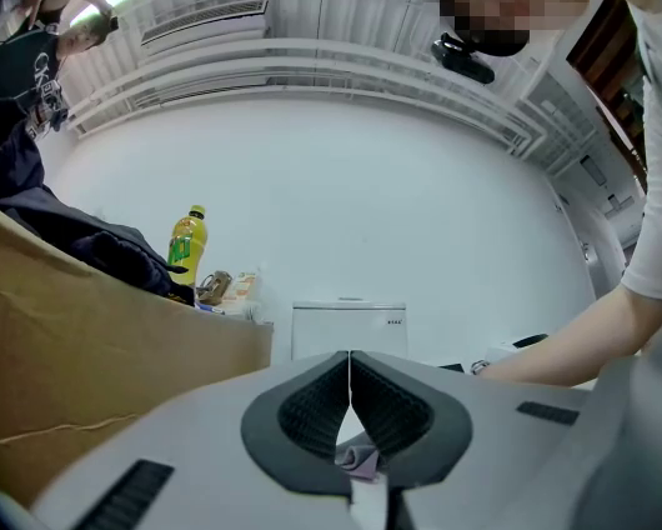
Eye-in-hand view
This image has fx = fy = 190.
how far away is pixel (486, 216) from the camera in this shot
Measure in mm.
It's about 1042 mm away.
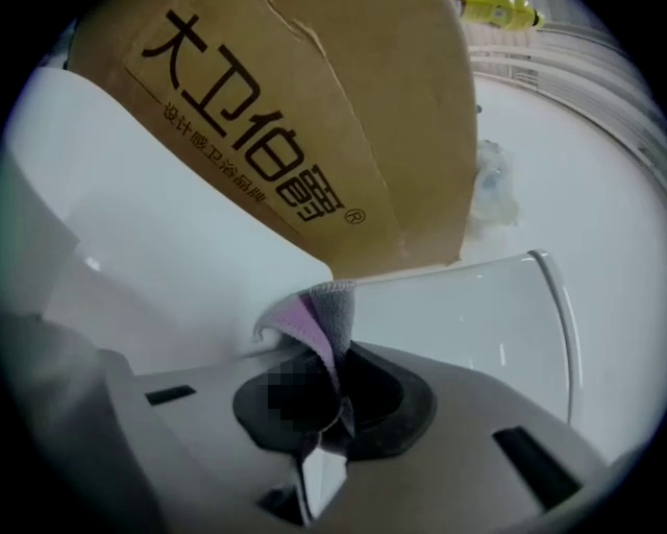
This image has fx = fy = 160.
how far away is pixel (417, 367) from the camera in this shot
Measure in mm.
It's about 65 mm away.
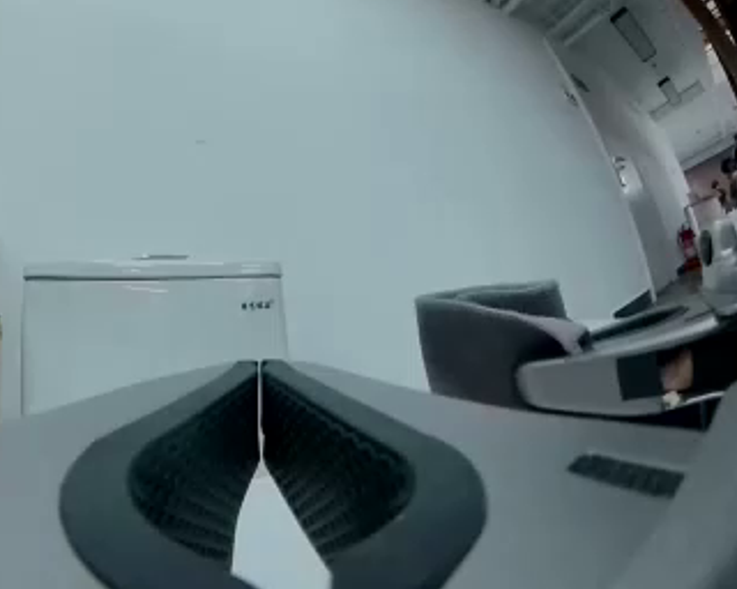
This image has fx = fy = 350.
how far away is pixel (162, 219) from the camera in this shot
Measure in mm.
It's about 588 mm away.
